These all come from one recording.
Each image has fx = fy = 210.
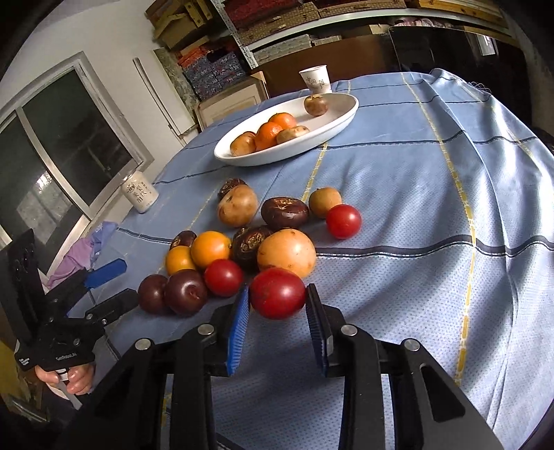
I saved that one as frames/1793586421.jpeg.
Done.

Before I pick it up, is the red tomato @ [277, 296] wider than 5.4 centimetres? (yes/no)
No.
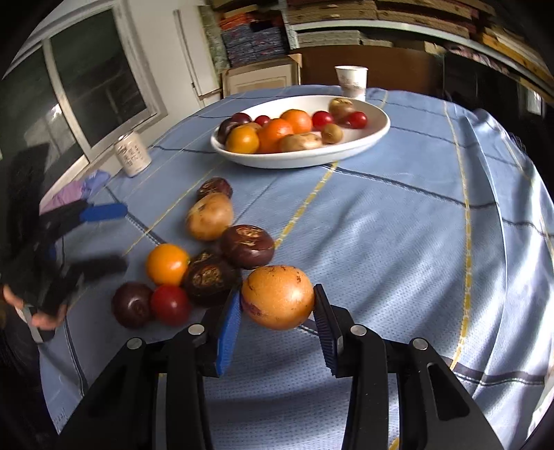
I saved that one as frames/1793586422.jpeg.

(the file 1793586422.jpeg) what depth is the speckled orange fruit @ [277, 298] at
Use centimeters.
10.1 centimetres.
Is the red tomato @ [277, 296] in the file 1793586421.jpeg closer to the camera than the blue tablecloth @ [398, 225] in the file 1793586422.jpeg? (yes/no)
Yes.
